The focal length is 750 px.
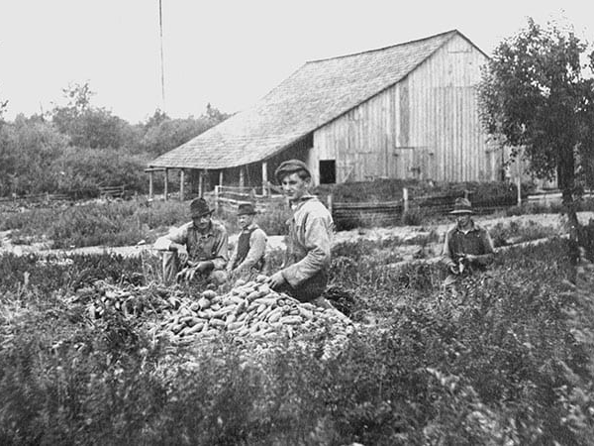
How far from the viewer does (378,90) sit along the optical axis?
26708 millimetres

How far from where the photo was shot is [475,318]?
6.10 m

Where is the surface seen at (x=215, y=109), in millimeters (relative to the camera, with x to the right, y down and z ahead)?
(-8478, -11761, 77838)

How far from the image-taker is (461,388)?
4353 millimetres

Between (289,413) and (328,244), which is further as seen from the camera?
(328,244)

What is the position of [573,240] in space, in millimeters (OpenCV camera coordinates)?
(4838, 303, 13254)

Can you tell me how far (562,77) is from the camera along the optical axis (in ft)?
50.4

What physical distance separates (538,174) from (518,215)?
21.8 ft

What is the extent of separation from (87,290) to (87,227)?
589 inches

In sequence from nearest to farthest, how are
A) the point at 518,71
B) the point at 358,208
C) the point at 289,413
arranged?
the point at 289,413, the point at 518,71, the point at 358,208

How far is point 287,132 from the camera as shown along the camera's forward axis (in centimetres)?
2776

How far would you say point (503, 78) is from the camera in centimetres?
1606

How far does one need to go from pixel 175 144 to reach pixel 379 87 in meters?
34.8

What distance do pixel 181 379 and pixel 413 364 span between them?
1519mm

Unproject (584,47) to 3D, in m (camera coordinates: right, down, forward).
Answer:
(5.83, -3.56, 15.37)

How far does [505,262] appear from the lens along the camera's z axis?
11688 mm

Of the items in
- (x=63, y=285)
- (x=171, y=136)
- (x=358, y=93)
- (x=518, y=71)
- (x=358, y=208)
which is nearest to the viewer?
(x=63, y=285)

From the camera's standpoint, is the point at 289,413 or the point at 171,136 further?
the point at 171,136

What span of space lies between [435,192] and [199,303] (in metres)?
18.3

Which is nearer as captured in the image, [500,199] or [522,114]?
[522,114]

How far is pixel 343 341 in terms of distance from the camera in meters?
5.86

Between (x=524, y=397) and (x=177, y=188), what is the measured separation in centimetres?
4382

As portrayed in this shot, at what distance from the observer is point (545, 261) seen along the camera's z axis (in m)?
11.4
